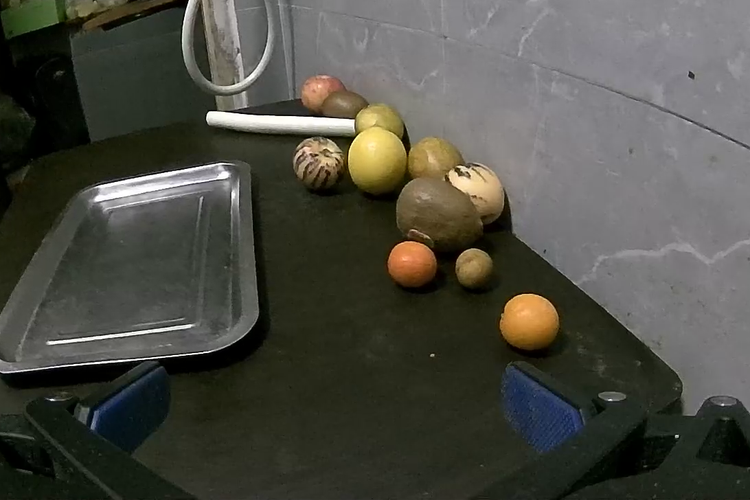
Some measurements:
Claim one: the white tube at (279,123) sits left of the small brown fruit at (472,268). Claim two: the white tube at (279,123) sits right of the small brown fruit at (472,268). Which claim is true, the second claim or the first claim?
the first claim
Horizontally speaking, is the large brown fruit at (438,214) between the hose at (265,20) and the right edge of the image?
yes
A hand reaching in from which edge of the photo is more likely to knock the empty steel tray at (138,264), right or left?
left
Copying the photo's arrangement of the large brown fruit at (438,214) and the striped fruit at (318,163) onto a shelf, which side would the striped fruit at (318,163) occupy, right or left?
left
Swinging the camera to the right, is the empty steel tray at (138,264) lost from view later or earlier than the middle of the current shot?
earlier
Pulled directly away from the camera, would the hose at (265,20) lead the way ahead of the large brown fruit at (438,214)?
yes
